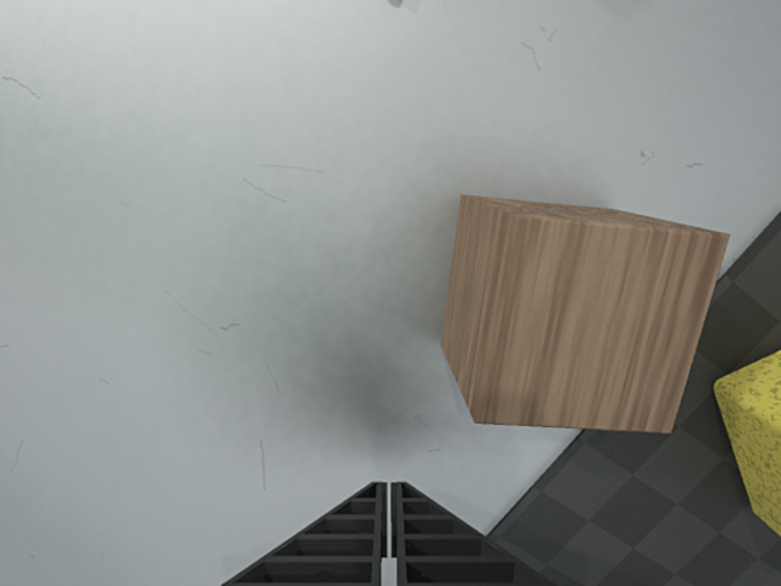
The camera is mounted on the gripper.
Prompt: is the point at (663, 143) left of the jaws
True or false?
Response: False.

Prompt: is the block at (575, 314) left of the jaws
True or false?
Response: False.

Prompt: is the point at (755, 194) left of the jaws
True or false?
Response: False.

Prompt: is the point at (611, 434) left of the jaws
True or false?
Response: False.

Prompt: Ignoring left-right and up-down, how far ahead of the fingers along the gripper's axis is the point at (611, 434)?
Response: 1.8 centimetres.

